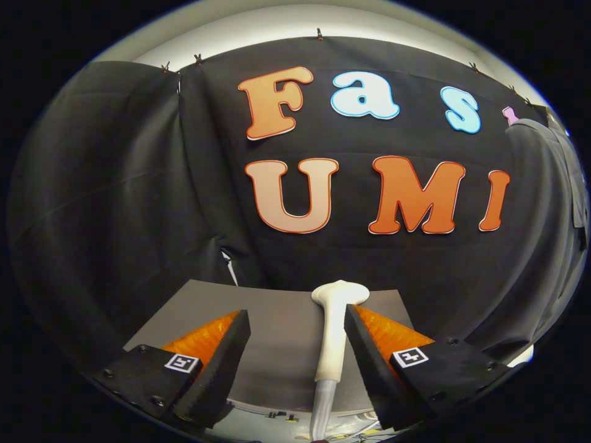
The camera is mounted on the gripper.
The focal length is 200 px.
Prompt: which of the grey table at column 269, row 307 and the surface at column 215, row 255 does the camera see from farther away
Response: The surface at column 215, row 255.

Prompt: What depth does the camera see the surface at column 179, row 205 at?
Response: 75.8 cm.

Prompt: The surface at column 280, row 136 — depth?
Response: 71.7 cm.

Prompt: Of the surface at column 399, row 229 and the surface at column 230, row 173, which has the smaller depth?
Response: The surface at column 399, row 229.

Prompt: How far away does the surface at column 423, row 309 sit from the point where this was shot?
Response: 72.5 cm.

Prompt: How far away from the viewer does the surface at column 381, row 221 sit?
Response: 69.9 cm.

